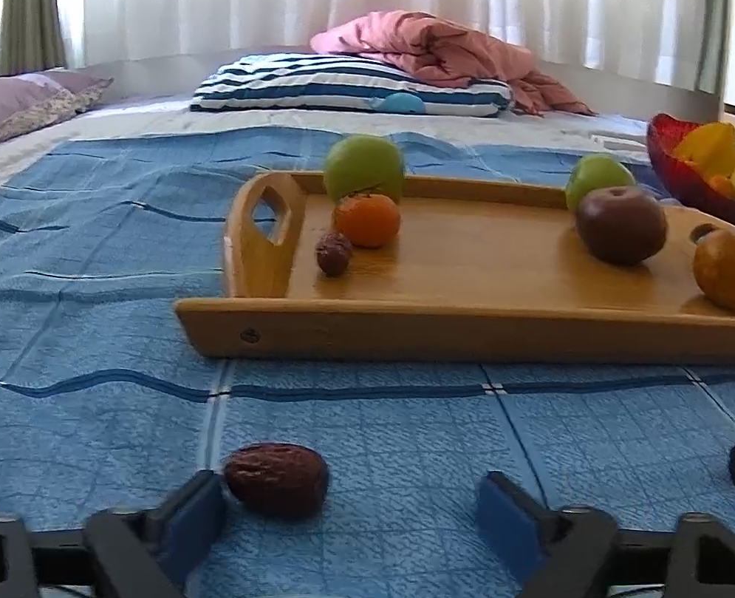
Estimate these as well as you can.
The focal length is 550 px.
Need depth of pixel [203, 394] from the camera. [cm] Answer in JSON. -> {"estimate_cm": 20.0}
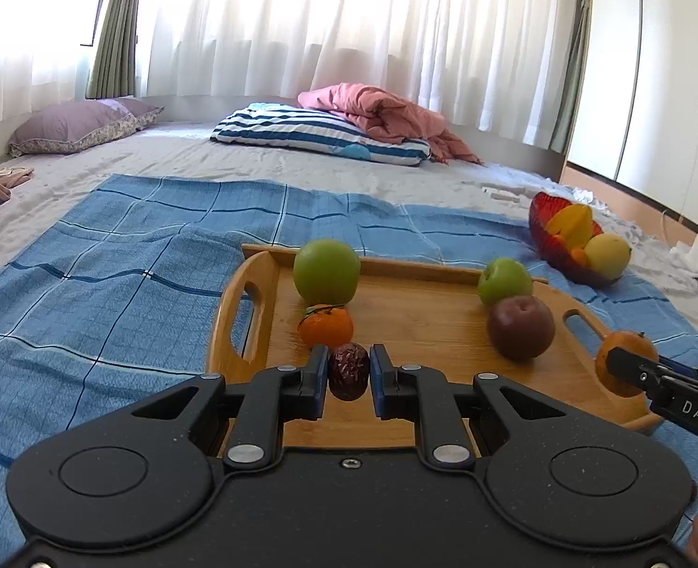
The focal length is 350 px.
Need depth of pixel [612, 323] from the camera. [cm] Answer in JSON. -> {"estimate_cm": 34.9}
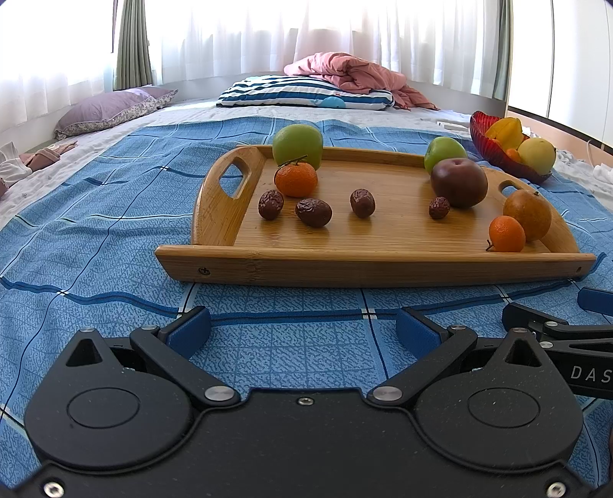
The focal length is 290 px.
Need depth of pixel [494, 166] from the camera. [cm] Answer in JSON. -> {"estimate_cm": 45.2}
